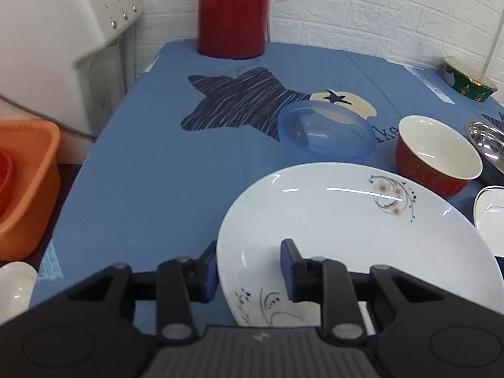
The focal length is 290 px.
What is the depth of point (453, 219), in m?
0.175
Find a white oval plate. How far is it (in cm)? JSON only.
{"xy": [352, 229], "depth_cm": 18.3}
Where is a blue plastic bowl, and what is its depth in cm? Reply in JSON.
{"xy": [327, 135], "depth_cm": 31.5}
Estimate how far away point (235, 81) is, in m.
0.437
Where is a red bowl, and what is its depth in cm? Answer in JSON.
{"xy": [438, 154], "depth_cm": 31.3}
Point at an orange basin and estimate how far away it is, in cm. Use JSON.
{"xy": [38, 181], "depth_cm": 33.0}
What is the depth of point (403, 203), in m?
0.199
